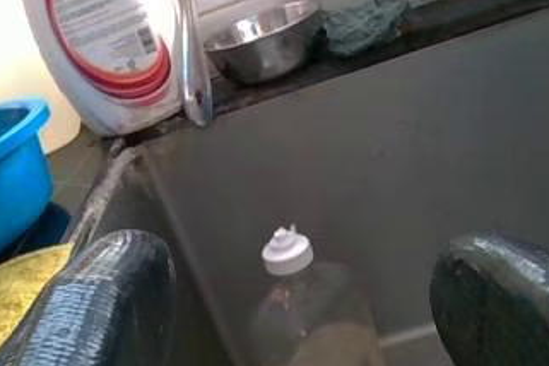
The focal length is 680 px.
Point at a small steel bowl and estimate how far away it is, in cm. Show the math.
Location: (260, 48)
Edge pixels: (216, 64), (320, 26)
Size in the image = sqrt((320 - 216)**2 + (64 - 26)**2) = 111 px
Real size ~ 7.4 cm
Depth = focal length * real size / size in the image = 680 * 7.4 / 111 = 45.3 cm
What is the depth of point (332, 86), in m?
0.446
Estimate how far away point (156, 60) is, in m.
0.448
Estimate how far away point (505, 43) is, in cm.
43.5
